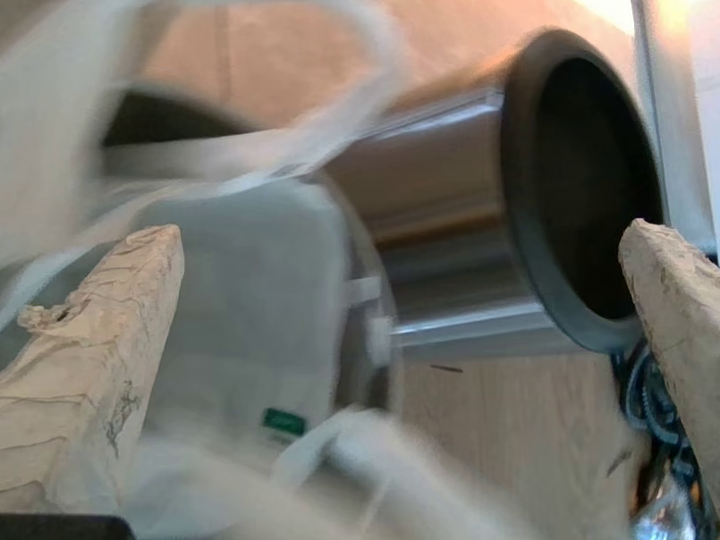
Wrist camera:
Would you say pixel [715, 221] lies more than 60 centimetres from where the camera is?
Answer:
Yep.
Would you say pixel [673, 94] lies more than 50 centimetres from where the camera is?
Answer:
Yep.
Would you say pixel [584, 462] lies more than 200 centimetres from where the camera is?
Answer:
Nope.
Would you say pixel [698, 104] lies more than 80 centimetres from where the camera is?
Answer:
Yep.
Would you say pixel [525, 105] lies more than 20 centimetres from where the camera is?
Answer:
Yep.
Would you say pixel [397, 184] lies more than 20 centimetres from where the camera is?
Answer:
Yep.
